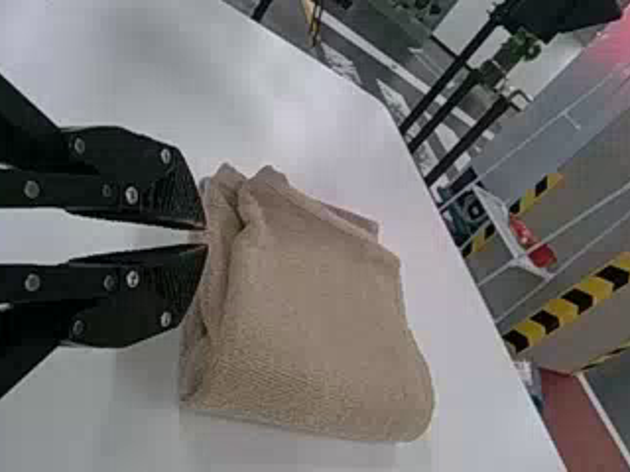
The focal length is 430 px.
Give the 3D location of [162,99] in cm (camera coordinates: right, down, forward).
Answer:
(-15.4, -13.9, 44.6)

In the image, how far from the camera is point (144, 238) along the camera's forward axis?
0.317 meters

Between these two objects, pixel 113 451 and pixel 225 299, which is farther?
pixel 225 299

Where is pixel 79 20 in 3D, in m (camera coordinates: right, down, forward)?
(-0.240, -0.221, 0.454)

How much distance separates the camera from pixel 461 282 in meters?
0.562

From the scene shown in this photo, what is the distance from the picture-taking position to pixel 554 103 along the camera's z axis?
2.360 meters

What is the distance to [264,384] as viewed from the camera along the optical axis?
0.805 ft

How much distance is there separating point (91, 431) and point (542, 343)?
7.802 ft

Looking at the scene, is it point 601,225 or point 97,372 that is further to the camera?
point 601,225

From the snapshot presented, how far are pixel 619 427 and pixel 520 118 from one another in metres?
2.008

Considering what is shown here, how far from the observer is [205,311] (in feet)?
0.856

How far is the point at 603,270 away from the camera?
6.016 feet

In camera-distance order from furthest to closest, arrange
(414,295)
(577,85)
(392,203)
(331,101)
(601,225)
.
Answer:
(577,85)
(601,225)
(331,101)
(392,203)
(414,295)

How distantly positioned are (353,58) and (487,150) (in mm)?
2602

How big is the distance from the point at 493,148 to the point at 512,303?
1.042 meters

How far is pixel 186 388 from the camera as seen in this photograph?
9.74 inches

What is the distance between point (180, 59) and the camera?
20.53 inches

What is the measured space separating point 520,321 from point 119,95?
218.1 cm

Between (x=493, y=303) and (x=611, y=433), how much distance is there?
111.0 centimetres

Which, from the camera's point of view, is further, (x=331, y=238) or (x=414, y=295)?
(x=414, y=295)

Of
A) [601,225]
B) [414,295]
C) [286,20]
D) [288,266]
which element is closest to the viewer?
[288,266]

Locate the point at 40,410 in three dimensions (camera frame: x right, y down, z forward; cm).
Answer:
(-12.9, 8.2, 21.2)

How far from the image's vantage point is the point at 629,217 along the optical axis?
1.800m
